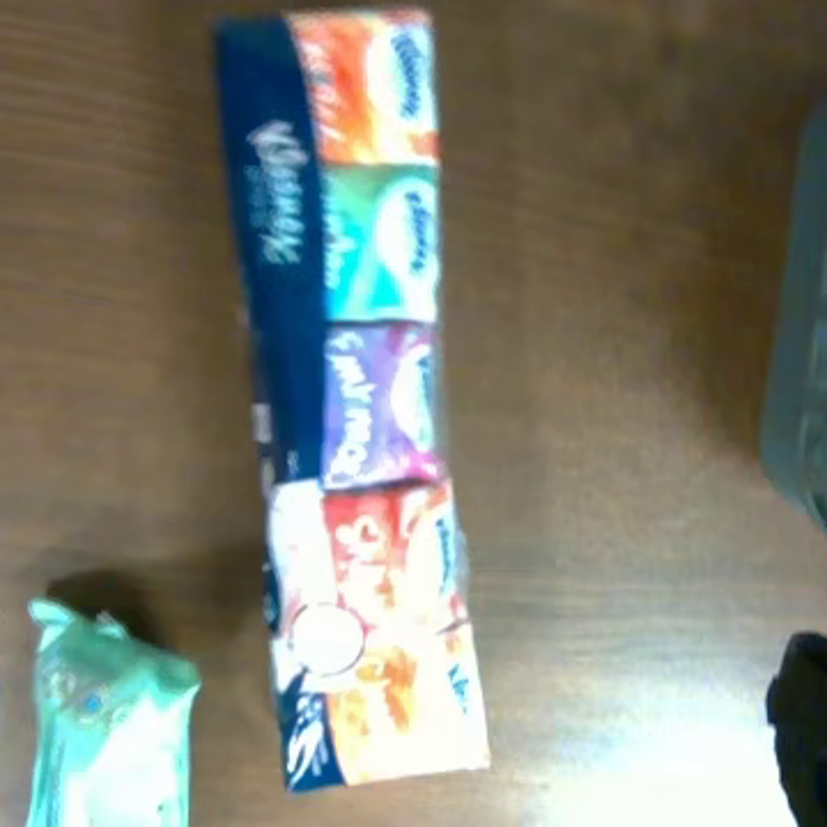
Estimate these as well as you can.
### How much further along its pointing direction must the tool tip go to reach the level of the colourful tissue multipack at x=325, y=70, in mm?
around 200 mm

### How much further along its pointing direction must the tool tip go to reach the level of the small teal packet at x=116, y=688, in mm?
around 119 mm

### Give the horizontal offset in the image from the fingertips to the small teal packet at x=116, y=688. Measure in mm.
left: 101 mm

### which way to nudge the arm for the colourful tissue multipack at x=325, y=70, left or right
left

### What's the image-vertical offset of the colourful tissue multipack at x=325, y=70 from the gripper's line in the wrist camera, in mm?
up: 67 mm

